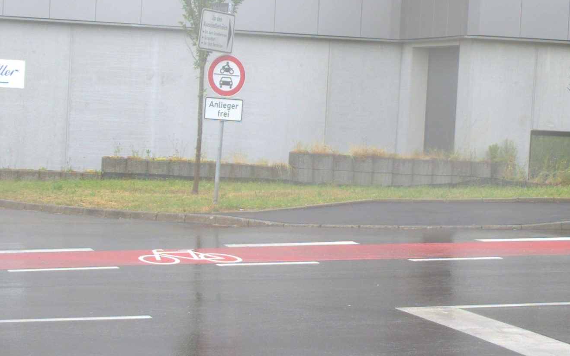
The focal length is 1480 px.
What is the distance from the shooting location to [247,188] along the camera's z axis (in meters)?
26.0

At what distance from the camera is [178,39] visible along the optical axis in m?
33.1

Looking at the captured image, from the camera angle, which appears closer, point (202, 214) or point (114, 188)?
point (202, 214)

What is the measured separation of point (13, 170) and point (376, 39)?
1010cm

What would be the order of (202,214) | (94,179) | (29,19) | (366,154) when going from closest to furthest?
(202,214), (94,179), (366,154), (29,19)

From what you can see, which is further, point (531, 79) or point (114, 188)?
point (531, 79)

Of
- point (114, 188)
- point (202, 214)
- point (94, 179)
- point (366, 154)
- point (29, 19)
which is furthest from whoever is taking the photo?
point (29, 19)

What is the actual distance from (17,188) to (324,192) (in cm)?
506

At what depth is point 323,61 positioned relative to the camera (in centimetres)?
3370

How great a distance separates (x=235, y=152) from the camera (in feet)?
110

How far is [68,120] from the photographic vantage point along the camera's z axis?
32.8 meters

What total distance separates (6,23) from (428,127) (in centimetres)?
966

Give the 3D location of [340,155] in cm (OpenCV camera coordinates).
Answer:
(107, -42, 2840)

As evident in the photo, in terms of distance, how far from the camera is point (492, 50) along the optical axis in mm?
29239

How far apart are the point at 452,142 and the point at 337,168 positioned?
16.4 ft

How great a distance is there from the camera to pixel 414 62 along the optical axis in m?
34.1

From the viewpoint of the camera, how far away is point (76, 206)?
21.8 metres

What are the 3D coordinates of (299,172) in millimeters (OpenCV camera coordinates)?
(284, -102, 28273)

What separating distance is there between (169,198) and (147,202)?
619mm

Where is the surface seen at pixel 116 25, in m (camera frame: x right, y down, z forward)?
(-3.72, -3.35, 32.79)

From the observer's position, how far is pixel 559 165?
28208 millimetres

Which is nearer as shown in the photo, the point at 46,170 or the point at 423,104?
the point at 46,170

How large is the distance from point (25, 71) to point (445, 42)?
9194 mm
